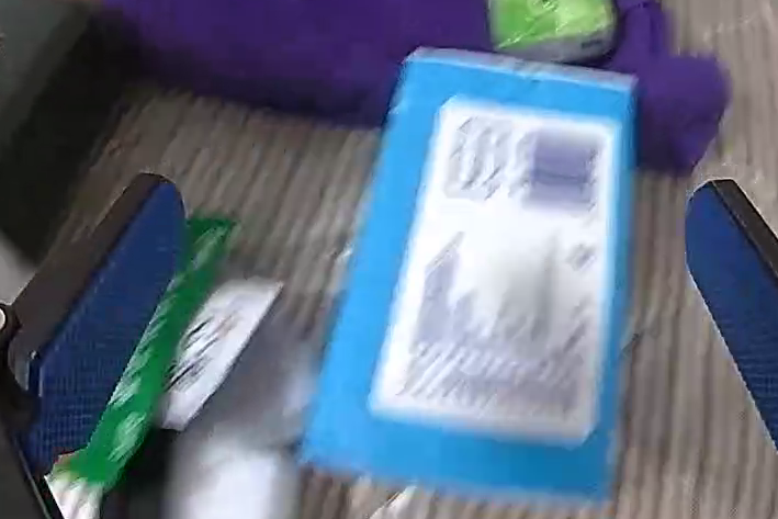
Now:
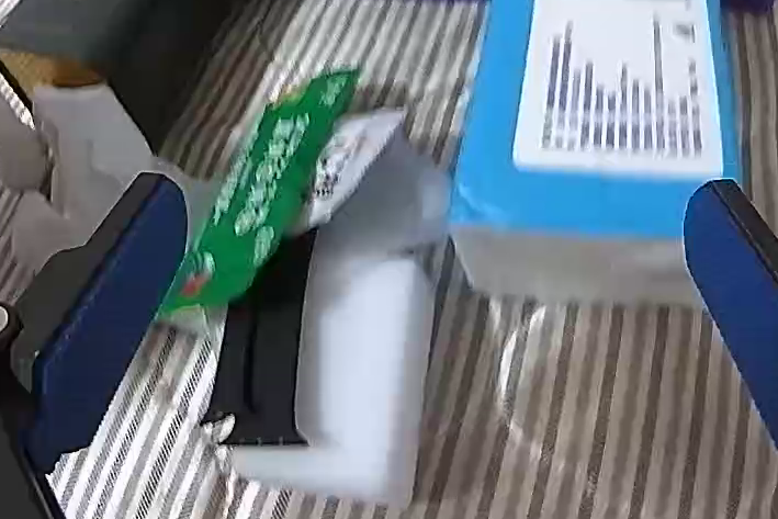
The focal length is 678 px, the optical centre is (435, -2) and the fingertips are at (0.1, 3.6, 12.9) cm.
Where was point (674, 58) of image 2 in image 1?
[562, 294]
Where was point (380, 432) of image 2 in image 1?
out of view
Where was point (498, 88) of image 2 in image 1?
[366, 312]
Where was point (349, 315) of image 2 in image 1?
[213, 503]
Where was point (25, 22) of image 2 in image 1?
out of view
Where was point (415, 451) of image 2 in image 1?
out of view
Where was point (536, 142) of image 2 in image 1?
[395, 386]
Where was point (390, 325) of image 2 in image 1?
out of view
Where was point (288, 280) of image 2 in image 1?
[154, 464]
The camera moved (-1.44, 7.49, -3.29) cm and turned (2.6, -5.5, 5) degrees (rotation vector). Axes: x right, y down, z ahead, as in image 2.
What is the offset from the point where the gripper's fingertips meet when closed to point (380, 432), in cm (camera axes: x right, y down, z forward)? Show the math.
Same point in image 1: out of view, so can't triangulate
Depth ≈ 16.4 cm
Right of the camera ≈ -1.6 cm
Down from the camera ≈ 12.4 cm
Offset = (right, down, depth) − fingertips = (-1.6, 12.4, 16.4) − (0.1, 3.6, 12.9) = (-1.7, 8.8, 3.5) cm
Between the fingers? no
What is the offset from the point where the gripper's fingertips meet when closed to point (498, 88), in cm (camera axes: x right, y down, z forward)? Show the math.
Same point in image 1: (366, 312)
Lens distortion: too large to triangulate
Depth ≈ 22.0 cm
Right of the camera = (x − centre x) × depth ÷ focal length = (498 − 435) × 22.0 ÷ 678 = 2.0 cm
Down from the camera = (y − centre y) × depth ÷ focal length = (88 − (-2)) × 22.0 ÷ 678 = 2.9 cm
Offset = (right, down, depth) − fingertips = (2.0, 2.9, 22.0) − (0.1, 3.6, 12.9) = (1.9, -0.7, 9.1) cm
Between the fingers? no
